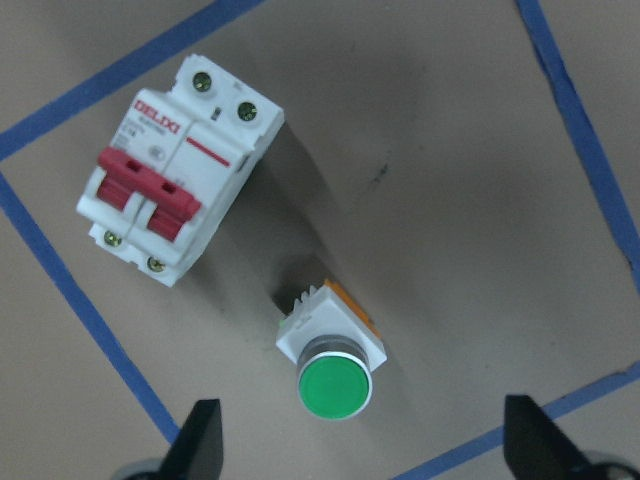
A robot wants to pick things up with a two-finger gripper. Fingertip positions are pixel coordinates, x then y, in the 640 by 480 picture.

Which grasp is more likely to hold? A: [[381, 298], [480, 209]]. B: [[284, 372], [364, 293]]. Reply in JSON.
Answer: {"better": "B", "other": "misses"}

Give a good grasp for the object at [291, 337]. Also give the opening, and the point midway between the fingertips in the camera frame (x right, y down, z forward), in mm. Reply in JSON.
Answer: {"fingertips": [[286, 381], [377, 297]], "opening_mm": 54, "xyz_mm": [2, 43, 195]}

